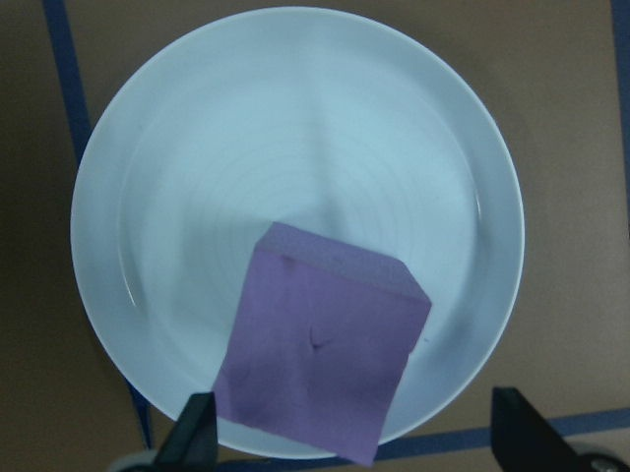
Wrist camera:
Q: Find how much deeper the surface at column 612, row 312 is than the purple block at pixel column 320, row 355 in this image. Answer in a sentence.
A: With the purple block at pixel column 320, row 355 set to zero depth, the surface at column 612, row 312 sits at 2.6 inches.
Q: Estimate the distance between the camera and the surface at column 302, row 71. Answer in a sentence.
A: The distance from the camera to the surface at column 302, row 71 is 7.8 inches.
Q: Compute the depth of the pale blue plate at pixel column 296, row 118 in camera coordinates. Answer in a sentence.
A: The range from the camera to the pale blue plate at pixel column 296, row 118 is 8.0 inches.
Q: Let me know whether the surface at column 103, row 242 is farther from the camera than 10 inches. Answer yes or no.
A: no
